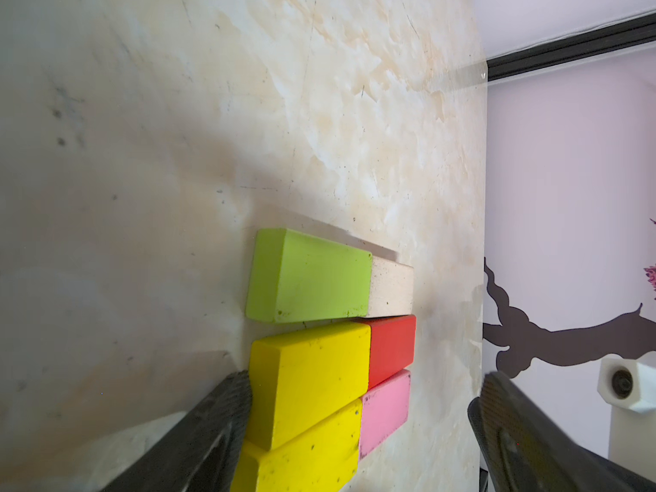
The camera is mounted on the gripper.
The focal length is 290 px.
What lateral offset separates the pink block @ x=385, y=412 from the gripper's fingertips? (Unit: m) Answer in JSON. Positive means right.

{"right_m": 0.013}

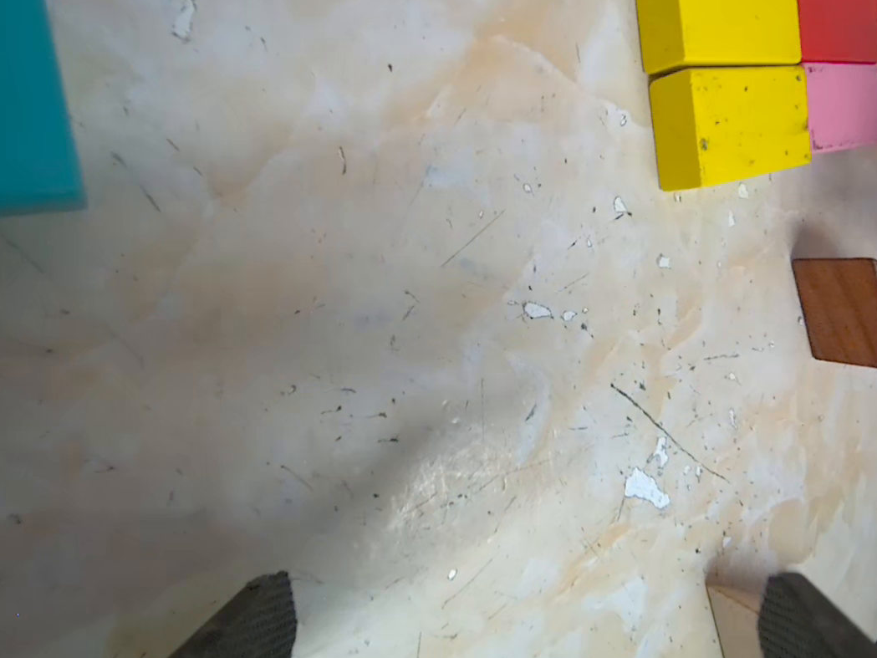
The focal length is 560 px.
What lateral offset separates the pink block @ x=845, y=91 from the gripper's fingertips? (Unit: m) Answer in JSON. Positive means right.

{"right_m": 0.117}

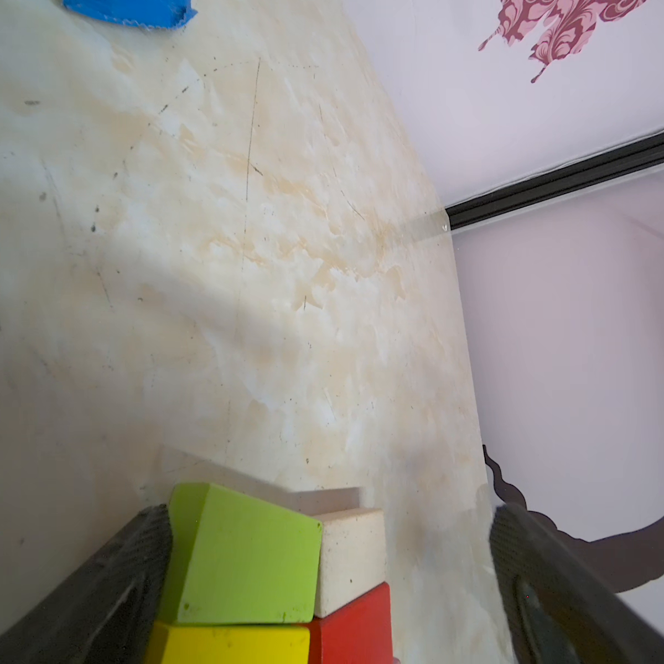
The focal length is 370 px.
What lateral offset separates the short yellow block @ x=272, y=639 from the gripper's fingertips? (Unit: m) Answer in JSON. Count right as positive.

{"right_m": -0.015}

